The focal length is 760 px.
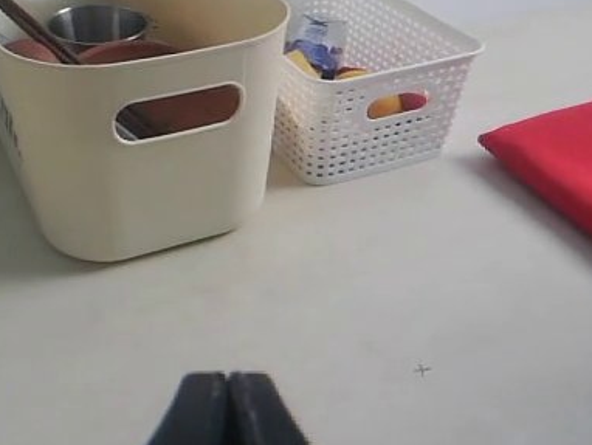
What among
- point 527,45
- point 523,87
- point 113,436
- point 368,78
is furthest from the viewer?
point 527,45

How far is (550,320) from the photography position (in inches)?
18.30

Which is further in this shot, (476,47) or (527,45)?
(527,45)

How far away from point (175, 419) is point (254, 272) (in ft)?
1.259

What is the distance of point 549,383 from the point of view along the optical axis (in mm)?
423

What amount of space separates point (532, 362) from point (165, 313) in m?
0.207

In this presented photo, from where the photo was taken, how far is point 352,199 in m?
0.554

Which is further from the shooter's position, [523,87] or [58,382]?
[523,87]

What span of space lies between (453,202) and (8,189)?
1.045 feet

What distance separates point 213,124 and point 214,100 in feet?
0.098

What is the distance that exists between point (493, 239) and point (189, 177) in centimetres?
21.0

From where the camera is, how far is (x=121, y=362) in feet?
1.346

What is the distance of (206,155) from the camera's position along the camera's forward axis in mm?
455

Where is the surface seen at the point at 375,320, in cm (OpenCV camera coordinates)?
(4.6, 5.7, 45.2)

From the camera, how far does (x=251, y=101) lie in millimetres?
453

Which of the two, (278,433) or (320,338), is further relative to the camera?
(320,338)

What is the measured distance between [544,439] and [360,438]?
9.1 centimetres

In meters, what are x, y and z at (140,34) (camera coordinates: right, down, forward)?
(-0.114, -0.137, 0.550)

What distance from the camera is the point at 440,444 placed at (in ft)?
1.261

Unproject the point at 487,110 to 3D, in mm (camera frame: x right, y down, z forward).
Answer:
(163, -96, 676)

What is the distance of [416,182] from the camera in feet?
1.899

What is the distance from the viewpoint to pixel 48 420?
1.228 ft

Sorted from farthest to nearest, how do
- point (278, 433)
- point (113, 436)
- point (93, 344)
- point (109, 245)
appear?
point (109, 245)
point (93, 344)
point (113, 436)
point (278, 433)
